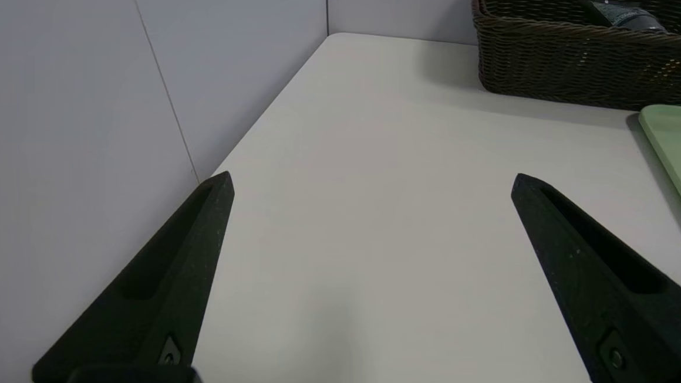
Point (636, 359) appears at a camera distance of 0.070m.
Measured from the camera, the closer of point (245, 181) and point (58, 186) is point (58, 186).
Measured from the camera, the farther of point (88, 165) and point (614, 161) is point (614, 161).
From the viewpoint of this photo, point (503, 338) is 0.243m away.
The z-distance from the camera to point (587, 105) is 0.458m.
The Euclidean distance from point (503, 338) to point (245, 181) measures 0.256m.
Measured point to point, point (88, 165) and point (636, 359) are 0.293m apart.
